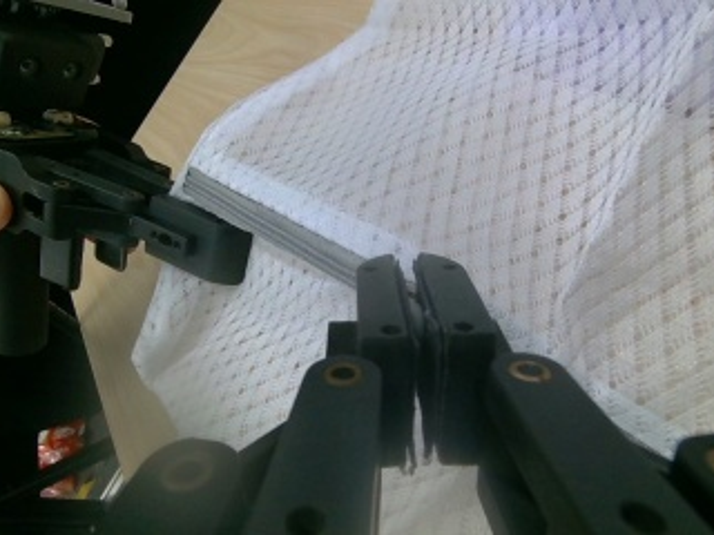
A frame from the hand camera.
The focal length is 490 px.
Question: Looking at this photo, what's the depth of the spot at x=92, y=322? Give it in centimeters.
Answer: 36.1 centimeters

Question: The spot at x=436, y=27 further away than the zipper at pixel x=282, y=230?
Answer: yes

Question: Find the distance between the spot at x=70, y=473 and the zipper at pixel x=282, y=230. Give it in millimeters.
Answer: 1452 millimeters

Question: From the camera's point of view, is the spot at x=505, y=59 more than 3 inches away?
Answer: yes

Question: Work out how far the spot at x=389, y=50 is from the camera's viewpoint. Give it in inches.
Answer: 8.0 inches

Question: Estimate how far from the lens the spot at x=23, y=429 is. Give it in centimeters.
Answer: 126.6 centimeters

